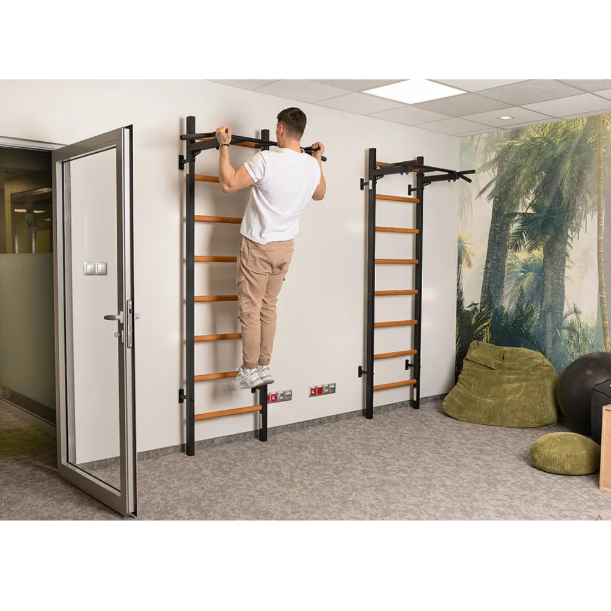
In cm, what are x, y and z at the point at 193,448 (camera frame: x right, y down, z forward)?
(-73, 93, 417)

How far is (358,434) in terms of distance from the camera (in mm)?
4824

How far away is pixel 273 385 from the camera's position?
4.75 meters

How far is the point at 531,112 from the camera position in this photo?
195 inches

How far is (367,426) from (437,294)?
5.17 feet

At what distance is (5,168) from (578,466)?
4577 millimetres

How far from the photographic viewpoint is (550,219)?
5.39 meters

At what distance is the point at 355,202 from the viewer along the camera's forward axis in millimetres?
5215

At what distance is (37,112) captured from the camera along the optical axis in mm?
3527

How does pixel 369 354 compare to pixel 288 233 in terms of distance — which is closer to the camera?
pixel 288 233

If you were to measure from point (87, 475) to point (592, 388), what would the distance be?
3273 mm

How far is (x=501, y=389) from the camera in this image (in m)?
5.20

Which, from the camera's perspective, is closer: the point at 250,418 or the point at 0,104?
the point at 0,104

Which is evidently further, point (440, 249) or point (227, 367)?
point (440, 249)

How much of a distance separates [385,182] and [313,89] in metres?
1.30

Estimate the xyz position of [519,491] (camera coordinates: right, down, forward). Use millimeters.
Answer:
(1206, 1048, 3596)

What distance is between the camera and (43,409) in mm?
4680

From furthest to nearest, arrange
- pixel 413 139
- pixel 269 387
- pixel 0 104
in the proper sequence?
1. pixel 413 139
2. pixel 269 387
3. pixel 0 104

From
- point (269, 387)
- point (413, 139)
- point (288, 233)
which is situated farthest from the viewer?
point (413, 139)

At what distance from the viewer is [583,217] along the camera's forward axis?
518 cm

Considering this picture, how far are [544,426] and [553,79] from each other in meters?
2.58

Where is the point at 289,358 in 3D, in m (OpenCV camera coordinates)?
(-0.12, 0.41, 4.84)

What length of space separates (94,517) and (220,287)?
1776 millimetres
